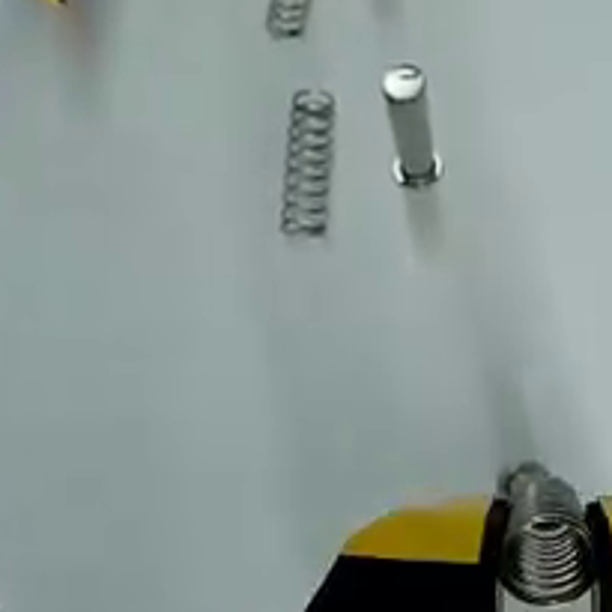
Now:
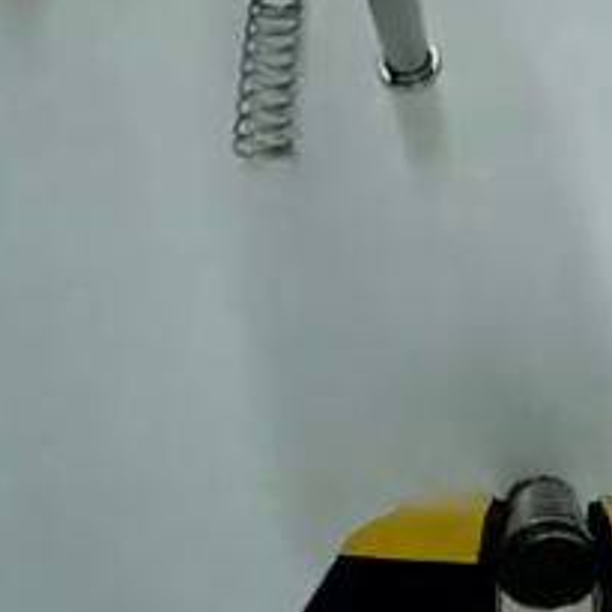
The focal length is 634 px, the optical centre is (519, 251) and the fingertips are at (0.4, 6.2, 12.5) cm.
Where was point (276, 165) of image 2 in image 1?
[312, 242]
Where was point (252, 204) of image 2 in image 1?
[287, 273]
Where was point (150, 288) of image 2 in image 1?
[205, 332]
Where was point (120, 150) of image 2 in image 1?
[178, 219]
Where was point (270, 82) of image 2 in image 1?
[307, 174]
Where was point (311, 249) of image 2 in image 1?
[339, 310]
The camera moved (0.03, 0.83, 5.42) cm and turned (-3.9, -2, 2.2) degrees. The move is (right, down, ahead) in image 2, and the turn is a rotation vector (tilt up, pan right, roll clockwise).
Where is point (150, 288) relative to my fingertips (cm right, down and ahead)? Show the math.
Same point in image 1: (205, 332)
Lens distortion: too large to triangulate
Estimated depth ≈ 14.6 cm
Right of the camera ≈ -9.7 cm
Down from the camera ≈ 1.0 cm
Offset = (right, down, depth) - fingertips = (-9.7, 1.0, 14.6) - (0.4, 6.2, 12.5) = (-10.1, -5.2, 2.1) cm
Between the fingers? no
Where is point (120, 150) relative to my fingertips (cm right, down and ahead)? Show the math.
Same point in image 1: (178, 219)
Lens distortion: too large to triangulate
Estimated depth ≈ 15.8 cm
Right of the camera ≈ -11.7 cm
Down from the camera ≈ -3.0 cm
Offset = (right, down, depth) - fingertips = (-11.7, -3.0, 15.8) - (0.4, 6.2, 12.5) = (-12.1, -9.2, 3.3) cm
Between the fingers? no
